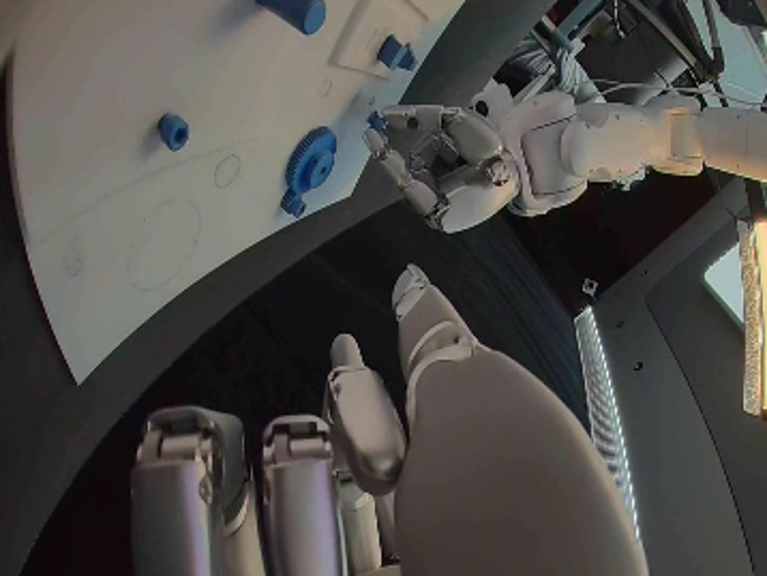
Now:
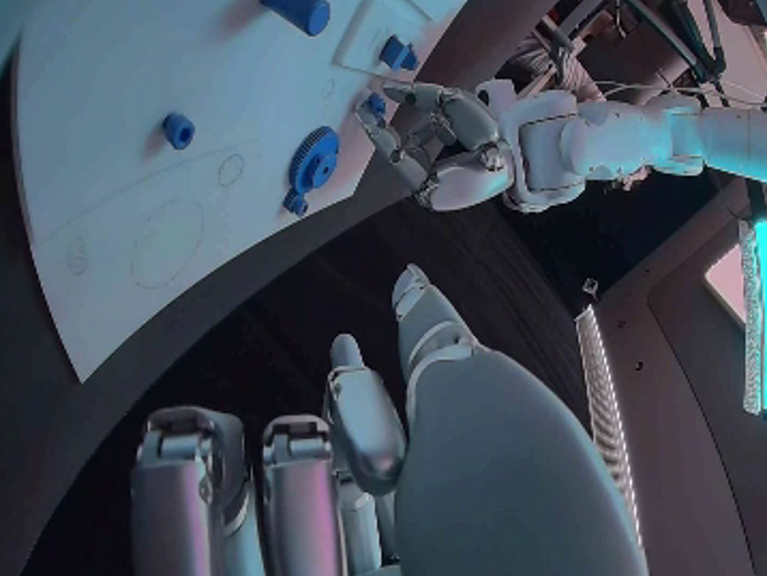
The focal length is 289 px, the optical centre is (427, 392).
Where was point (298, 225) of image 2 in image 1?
[296, 226]
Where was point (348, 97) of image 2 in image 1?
[345, 96]
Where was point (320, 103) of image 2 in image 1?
[317, 103]
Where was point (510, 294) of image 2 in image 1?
[509, 294]
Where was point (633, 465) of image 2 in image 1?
[632, 470]
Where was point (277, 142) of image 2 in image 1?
[274, 142]
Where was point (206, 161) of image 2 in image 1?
[202, 162]
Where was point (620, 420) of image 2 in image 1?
[619, 424]
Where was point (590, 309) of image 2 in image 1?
[589, 309]
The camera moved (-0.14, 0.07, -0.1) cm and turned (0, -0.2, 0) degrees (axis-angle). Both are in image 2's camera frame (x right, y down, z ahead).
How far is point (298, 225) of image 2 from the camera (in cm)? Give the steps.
Match in image 1: (296, 226)
Lens distortion: too large to triangulate
Depth ≈ 34.6 cm
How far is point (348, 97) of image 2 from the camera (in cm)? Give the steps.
Match in image 1: (345, 96)
Lens distortion: too large to triangulate
Depth ≈ 21.8 cm
